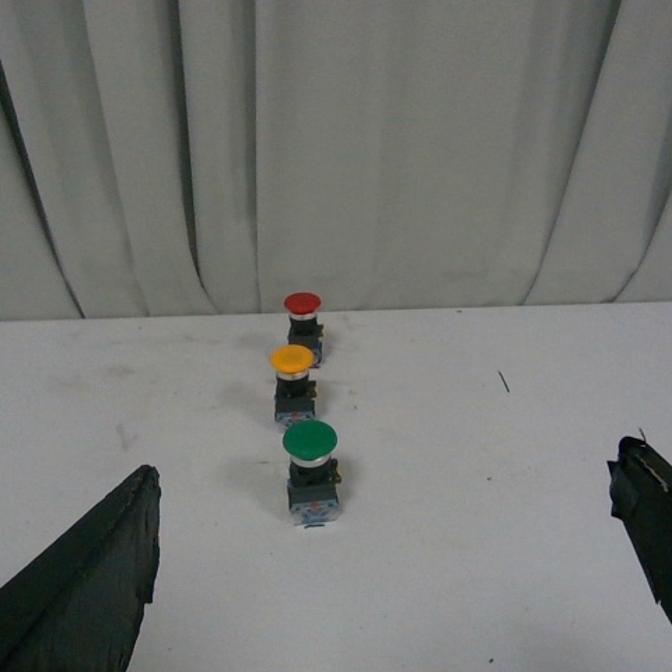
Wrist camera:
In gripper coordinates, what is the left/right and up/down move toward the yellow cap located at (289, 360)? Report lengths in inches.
left by 1.4 inches; down by 7.3 inches

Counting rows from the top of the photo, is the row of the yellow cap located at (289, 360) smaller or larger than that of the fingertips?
smaller

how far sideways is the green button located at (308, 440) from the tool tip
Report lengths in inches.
left by 0.7 inches

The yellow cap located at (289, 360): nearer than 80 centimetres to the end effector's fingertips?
yep

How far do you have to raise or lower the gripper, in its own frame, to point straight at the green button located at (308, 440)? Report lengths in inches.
down by 7.3 inches

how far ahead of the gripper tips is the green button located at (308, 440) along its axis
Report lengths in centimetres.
23.0 centimetres

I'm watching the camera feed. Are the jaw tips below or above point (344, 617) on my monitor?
above

